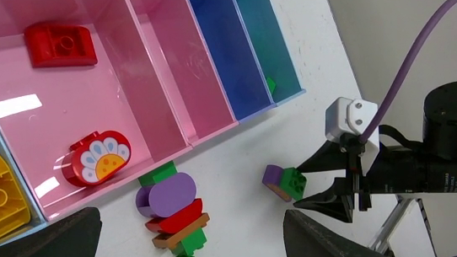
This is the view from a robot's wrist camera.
Moving left or right — which one takes the gripper toward the smaller green brick near <293, 180>?
Right
Looking at this photo, which direction (right or left) should the gripper shift to line up with the purple studded brick near <163, 199>?
Left
